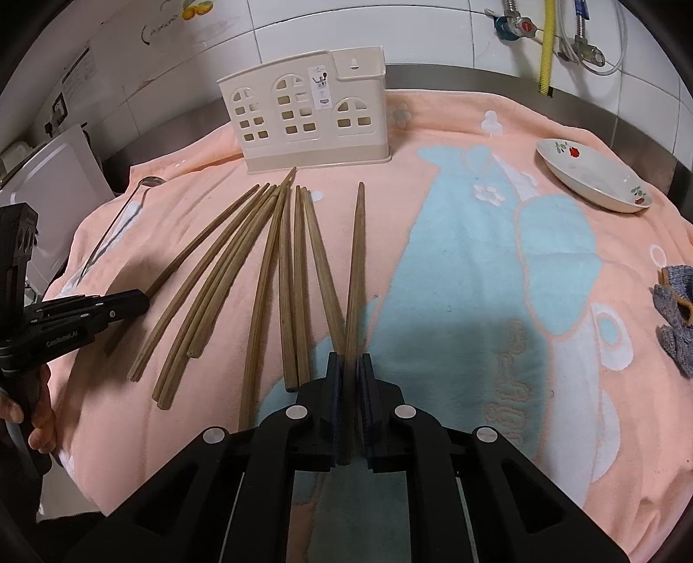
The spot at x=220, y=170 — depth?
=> It's 352 mm away.
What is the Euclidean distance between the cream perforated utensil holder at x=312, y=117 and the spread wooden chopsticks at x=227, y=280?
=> My estimate is 200 mm.
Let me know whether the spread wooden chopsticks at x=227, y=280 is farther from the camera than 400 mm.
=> no
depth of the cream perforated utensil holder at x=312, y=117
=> I'd estimate 244 mm.
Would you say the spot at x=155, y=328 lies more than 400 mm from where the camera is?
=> no
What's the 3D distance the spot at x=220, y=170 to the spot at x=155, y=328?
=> Roughly 296 mm.
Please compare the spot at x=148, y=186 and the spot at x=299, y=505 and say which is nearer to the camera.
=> the spot at x=299, y=505
